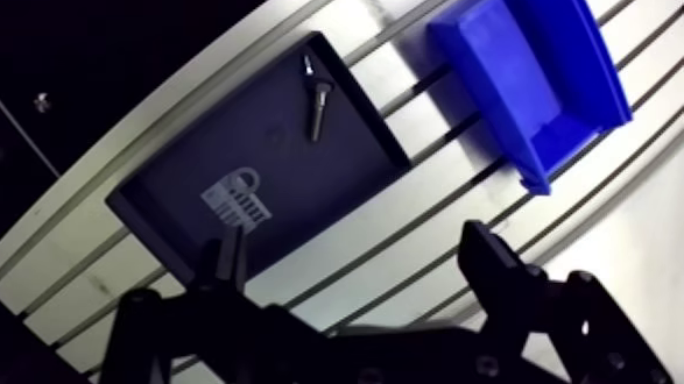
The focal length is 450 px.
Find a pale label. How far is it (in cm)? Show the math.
Location: (237, 203)
Edge pixels: (223, 177), (258, 226)
Span in the image = √((258 − 223)² + (226 − 177)²) = 60 px
True span ≈ 5.1 cm
Depth = focal length × true span ÷ span in the image = 450 × 5.1 ÷ 60 = 38.2 cm
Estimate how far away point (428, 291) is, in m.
0.406
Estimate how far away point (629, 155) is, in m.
0.356
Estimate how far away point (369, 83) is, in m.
0.336
